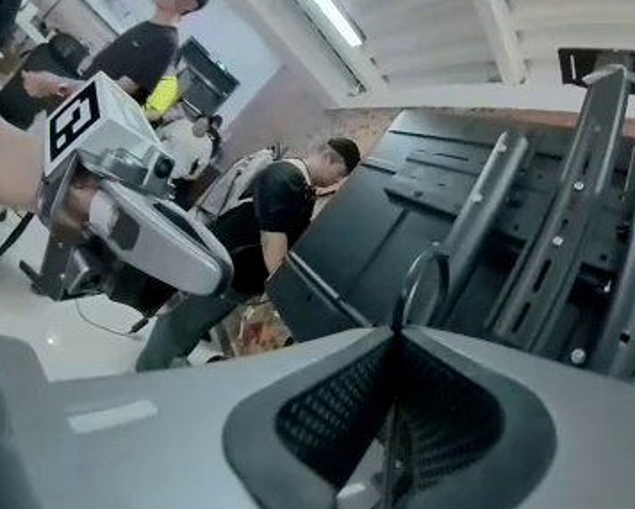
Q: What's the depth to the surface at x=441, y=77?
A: around 1.83 m
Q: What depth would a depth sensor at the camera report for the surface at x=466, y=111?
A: around 1.42 m
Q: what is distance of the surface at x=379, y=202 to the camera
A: around 0.61 m
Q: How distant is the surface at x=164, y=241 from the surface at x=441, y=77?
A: around 2.51 m
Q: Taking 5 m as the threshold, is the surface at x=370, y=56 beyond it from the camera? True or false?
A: false
